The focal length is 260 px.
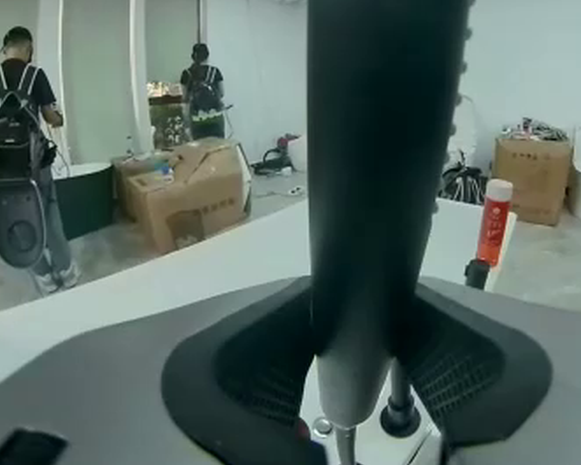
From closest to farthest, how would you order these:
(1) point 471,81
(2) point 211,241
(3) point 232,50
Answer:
(2) point 211,241
(1) point 471,81
(3) point 232,50

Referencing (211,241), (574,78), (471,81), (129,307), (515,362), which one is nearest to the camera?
(515,362)

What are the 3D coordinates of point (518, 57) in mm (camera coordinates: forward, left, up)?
(1505, -2113, 1529)

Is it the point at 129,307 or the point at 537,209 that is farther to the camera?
the point at 537,209

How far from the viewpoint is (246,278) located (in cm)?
73.5

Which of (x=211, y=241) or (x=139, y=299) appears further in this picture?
(x=211, y=241)

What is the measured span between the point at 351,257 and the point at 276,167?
3.60m

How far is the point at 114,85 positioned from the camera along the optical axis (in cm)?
240.9

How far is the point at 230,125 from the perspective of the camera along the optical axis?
3.22 meters

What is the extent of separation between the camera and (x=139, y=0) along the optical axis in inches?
81.00

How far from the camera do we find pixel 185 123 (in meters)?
3.04

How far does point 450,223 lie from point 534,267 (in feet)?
3.33

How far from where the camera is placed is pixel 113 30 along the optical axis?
6.988 feet

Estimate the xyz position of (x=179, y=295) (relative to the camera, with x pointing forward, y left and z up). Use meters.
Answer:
(0.697, 0.280, -0.167)

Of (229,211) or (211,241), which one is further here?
(229,211)

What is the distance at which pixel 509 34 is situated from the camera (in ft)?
4.77

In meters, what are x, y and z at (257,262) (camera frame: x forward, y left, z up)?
(0.794, 0.095, -0.086)

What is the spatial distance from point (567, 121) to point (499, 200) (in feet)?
7.91

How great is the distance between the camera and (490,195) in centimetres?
46.9

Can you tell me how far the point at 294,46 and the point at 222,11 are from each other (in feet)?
4.07

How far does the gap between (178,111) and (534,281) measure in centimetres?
370.4

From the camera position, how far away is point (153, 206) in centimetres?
171.5

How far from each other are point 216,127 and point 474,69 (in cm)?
275.1
